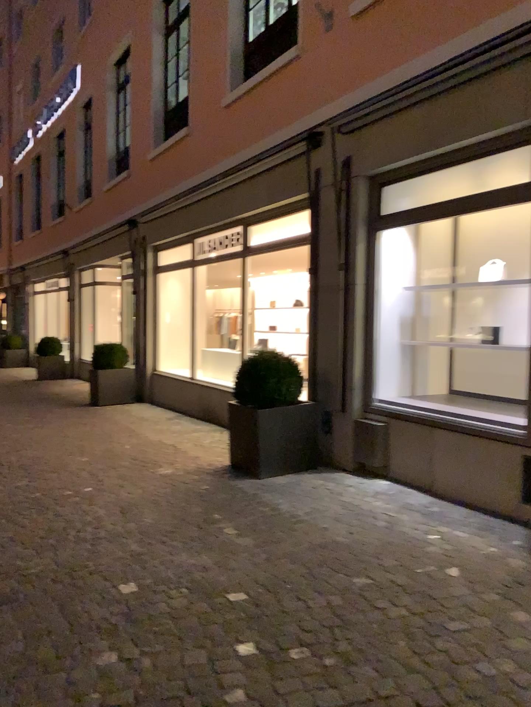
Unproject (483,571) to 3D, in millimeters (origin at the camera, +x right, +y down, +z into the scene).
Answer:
(1123, 1157, 2998)

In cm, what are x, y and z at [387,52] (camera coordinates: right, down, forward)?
(94, -226, 450)

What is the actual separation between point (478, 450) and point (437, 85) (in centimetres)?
253

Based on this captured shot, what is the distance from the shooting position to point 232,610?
2.67 m

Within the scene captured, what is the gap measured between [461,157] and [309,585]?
3.00 metres

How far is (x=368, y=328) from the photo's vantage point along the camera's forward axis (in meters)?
4.97

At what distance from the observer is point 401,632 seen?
2.44m

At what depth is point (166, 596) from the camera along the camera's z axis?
282 centimetres

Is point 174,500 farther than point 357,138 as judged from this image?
No

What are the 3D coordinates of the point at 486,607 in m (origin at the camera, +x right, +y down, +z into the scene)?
(0.99, 1.17, 2.62)

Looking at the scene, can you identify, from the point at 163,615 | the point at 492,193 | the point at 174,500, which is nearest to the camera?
the point at 163,615

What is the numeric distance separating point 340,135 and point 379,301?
1.43 meters

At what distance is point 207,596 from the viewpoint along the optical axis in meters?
2.82

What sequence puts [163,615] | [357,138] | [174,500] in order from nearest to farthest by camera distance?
[163,615] < [174,500] < [357,138]

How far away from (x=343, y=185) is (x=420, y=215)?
2.68 feet

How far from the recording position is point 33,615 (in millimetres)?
2660

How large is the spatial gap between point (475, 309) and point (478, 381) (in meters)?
0.57

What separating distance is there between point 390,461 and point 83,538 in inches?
95.6

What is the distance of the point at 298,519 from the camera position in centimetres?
392

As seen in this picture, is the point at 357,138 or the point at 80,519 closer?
the point at 80,519

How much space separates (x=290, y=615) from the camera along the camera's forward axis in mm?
2607

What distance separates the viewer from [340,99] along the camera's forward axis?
15.8 feet

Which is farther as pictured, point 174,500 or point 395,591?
point 174,500
